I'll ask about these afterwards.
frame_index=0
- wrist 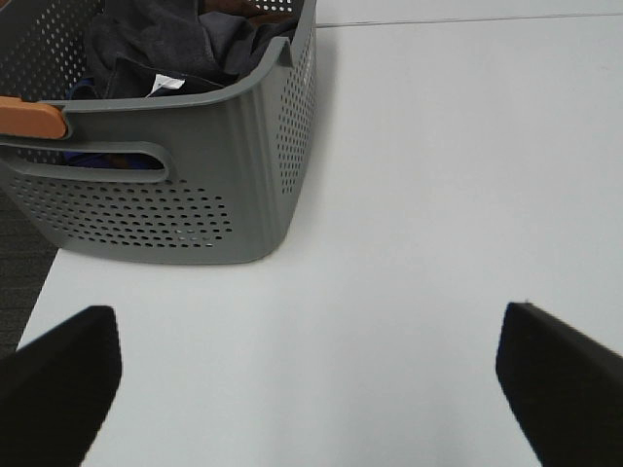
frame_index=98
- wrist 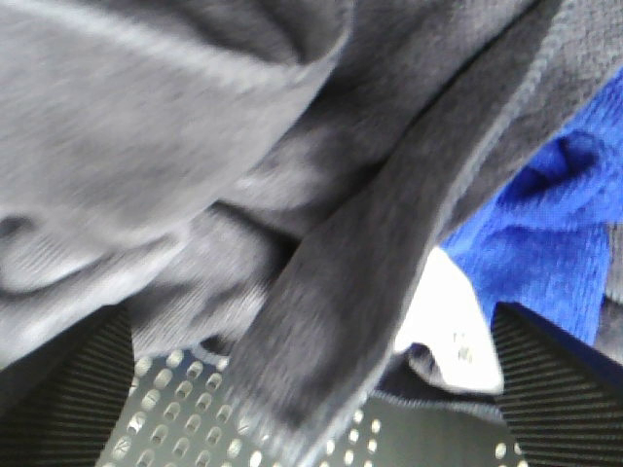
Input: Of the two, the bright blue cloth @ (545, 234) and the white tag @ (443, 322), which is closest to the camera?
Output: the white tag
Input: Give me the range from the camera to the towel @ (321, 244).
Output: about 143 mm
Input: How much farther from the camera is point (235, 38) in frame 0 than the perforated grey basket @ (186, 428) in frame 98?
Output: 273 mm
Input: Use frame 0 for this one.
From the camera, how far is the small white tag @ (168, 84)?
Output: about 412 mm
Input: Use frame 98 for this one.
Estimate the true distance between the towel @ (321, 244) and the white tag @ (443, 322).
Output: about 44 mm
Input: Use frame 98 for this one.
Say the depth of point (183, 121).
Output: about 99 mm
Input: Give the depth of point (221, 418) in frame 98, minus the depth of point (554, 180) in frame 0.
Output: -269 mm
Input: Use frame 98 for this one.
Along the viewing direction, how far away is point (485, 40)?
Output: about 106 mm
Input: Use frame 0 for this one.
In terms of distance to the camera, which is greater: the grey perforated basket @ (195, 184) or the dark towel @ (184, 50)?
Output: the dark towel
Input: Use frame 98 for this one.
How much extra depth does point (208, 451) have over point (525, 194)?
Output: about 61 mm
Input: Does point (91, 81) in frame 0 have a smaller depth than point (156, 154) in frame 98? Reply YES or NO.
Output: NO
